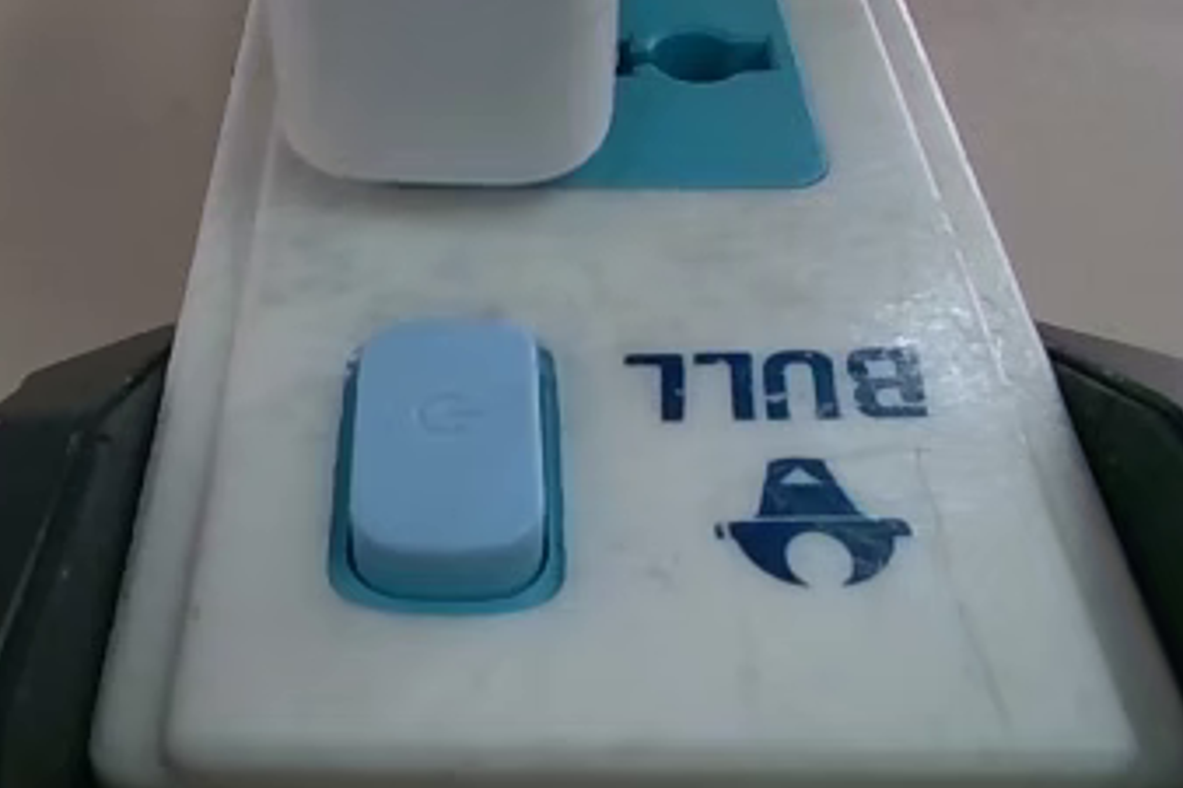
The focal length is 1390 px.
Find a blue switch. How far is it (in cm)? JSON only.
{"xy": [449, 436], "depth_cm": 8.2}
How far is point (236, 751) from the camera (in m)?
0.070
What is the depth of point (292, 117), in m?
0.100
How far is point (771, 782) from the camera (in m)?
0.071
